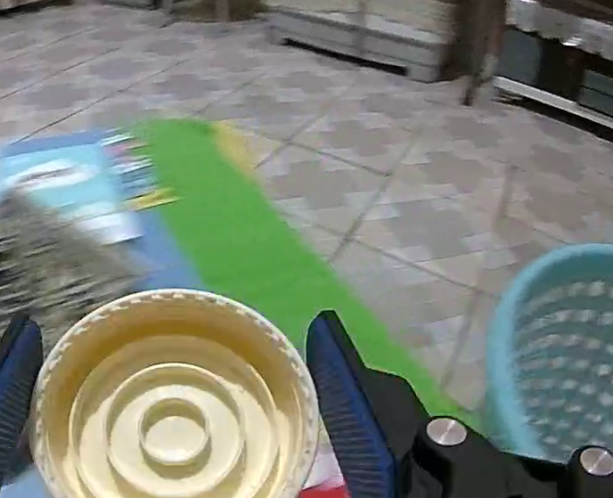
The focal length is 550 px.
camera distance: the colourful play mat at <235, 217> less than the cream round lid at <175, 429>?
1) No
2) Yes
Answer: 1) No
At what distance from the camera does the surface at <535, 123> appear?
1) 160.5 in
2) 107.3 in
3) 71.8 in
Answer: 3) 71.8 in
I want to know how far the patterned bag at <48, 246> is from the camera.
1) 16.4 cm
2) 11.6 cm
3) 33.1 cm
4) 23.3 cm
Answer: 4) 23.3 cm
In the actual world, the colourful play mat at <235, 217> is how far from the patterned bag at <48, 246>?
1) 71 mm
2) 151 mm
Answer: 2) 151 mm
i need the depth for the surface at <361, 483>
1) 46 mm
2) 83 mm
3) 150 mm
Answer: 2) 83 mm
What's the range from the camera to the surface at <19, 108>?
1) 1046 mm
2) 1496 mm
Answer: 2) 1496 mm
